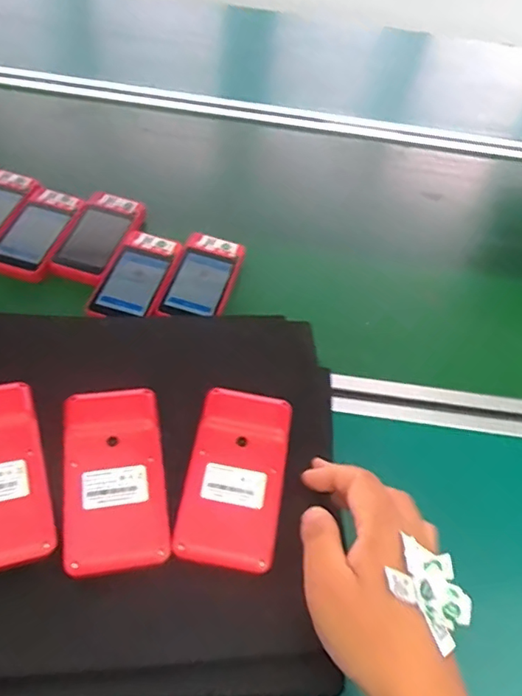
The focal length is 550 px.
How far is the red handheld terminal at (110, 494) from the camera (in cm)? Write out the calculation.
Edge pixels: (102, 392), (119, 571)
Physical size ≈ 11.7 cm
Size in the image = √((119 - 102)² + (571 - 392)²) = 180 px
Distance = focal length × physical size / size in the image = 550 × 11.7 / 180 = 35.8 cm
